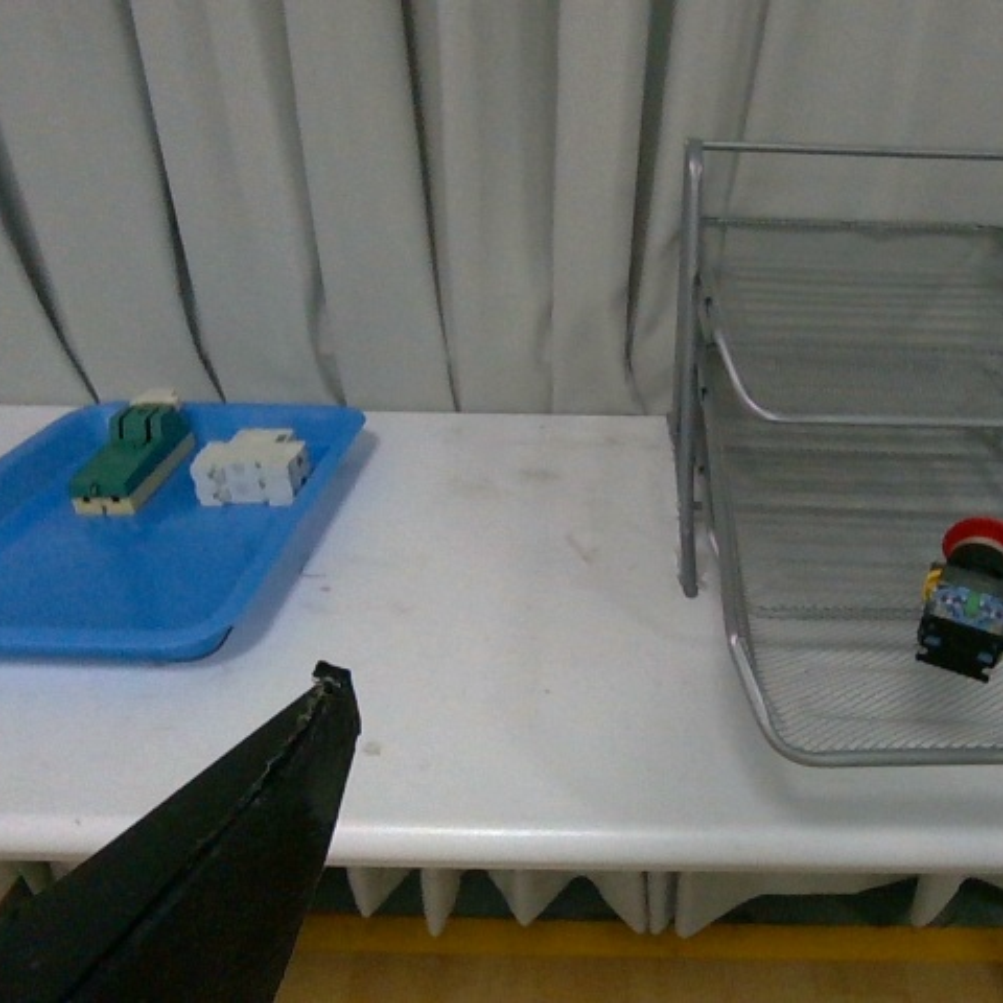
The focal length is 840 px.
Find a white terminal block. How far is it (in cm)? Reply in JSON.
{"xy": [249, 464], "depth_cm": 61.4}
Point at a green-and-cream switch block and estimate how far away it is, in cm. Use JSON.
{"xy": [132, 456], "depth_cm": 63.3}
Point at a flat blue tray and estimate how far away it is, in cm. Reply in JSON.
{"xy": [59, 584], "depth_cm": 55.0}
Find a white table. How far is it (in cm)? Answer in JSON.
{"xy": [500, 607], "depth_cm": 53.5}
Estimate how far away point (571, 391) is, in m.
0.758
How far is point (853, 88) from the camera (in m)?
0.613
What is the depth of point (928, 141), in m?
0.635
